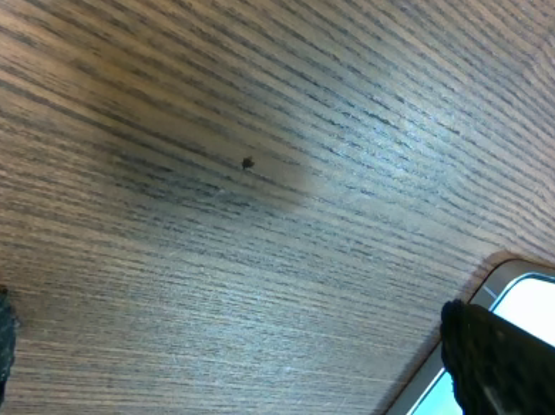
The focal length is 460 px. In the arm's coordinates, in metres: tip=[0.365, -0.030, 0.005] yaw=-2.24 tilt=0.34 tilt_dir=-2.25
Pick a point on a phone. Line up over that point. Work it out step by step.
Phone: pixel (552, 302)
Spot straight below the gripper: (208, 267)
Error right in the picture ≈ 0.124 m
Error up in the picture ≈ -0.042 m
Picture right, in the arm's axes = (cos(yaw), sin(yaw)) = (cos(-2.24), sin(-2.24)) = (-0.620, -0.784)
Picture up, in the arm's axes = (-sin(yaw), cos(yaw)) = (0.784, -0.620)
Move = error right × picture right + error up × picture up = 0.124 × (-0.620, -0.784) + (-0.042) × (0.784, -0.620) = (-0.110, -0.071) m
Goal = tip + move = (0.365, -0.030) + (-0.110, -0.071) = (0.255, -0.101) m
Length of the move = √((-0.110)² + (-0.071)²) = 0.131 m
Already lined up (within 0.02 m)? 0.131 ≥ 0.02, so no
